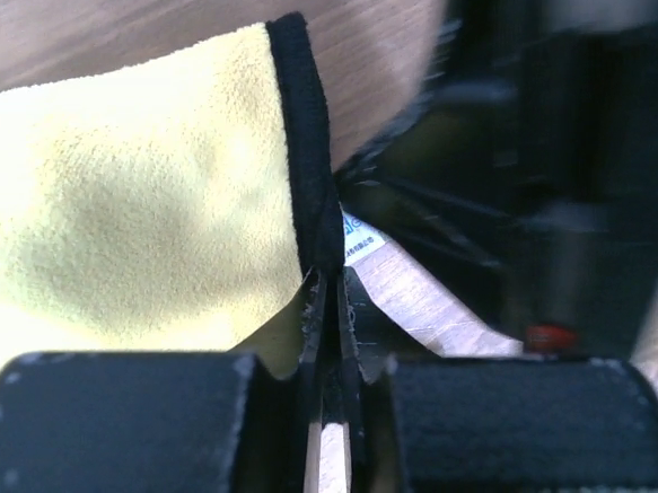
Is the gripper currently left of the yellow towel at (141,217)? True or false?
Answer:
false
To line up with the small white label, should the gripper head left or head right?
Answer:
right
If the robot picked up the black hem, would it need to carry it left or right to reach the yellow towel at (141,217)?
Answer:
left
